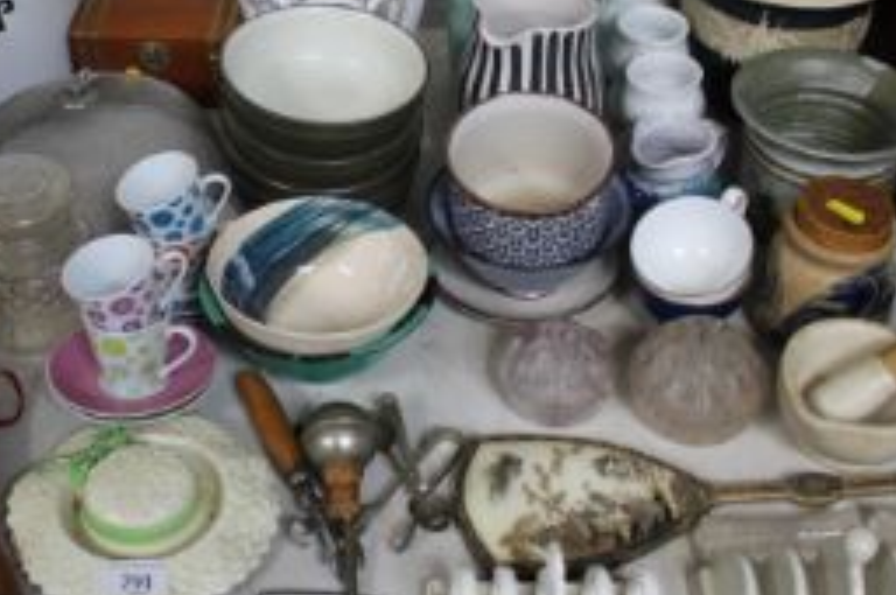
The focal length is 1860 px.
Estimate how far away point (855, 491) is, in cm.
157.6
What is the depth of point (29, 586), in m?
1.522
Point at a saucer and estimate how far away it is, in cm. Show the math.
Pixel: (141, 575)
Edge pixels: (15, 547), (278, 505)
Size in the image = √((278 - 15)² + (547 - 505)²) = 266 px
True size ≈ 21.9 cm
Distance = focal length × true size / size in the image = 1860 × 21.9 / 266 = 153.1 cm
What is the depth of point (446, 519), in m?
1.563
